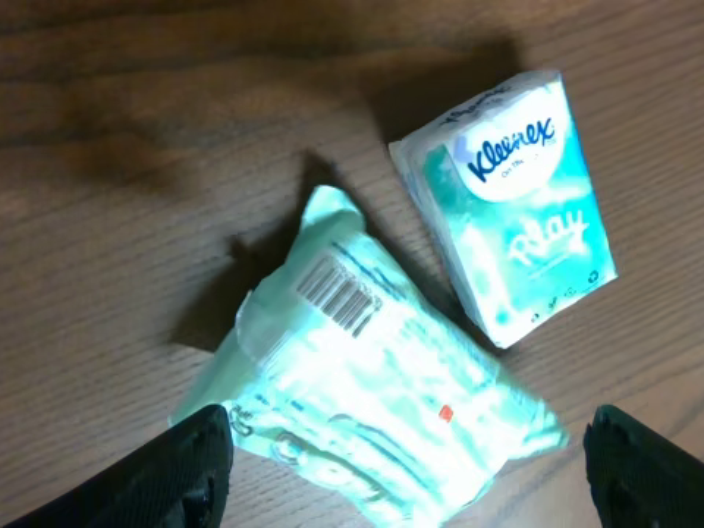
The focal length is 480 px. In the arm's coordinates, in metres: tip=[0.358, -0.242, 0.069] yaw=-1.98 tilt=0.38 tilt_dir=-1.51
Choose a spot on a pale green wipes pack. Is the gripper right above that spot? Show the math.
Pale green wipes pack: at (364, 395)
Where the gripper would land: (352, 347)
Gap right in the picture: about 0.002 m
Gap up in the picture: about -0.015 m
Picture right, in the arm's axes = (cos(yaw), sin(yaw)) = (cos(-1.98), sin(-1.98)) = (-0.398, -0.917)
Picture up, in the arm's axes = (-sin(yaw), cos(yaw)) = (0.917, -0.398)
Move = gap right * picture right + gap up * picture up = 0.002 * (-0.398, -0.917) + (-0.015) * (0.917, -0.398) = (-0.015, 0.004) m
Target = tip + move = (0.358, -0.242) + (-0.015, 0.004) = (0.343, -0.238) m
Length of the move = sqrt((-0.015)^2 + 0.004^2) = 0.016 m
Lined up (within 0.02 m)? 0.016 < 0.02, so yes
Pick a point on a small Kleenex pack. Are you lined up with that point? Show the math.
Small Kleenex pack: at (492, 166)
Where the gripper would land: (352, 347)
Gap right in the picture: about 0.040 m
Gap up in the picture: about 0.048 m
Picture right, in the arm's axes = (cos(yaw), sin(yaw)) = (cos(-1.98), sin(-1.98)) = (-0.398, -0.917)
Picture up, in the arm's axes = (-sin(yaw), cos(yaw)) = (0.917, -0.398)
Move = gap right * picture right + gap up * picture up = 0.040 * (-0.398, -0.917) + 0.048 * (0.917, -0.398) = (0.028, -0.056) m
Target = tip + move = (0.358, -0.242) + (0.028, -0.056) = (0.386, -0.298) m
Length of the move = sqrt(0.028^2 + (-0.056)^2) = 0.063 m
Lined up (within 0.02 m)? 0.063 >= 0.02, so no
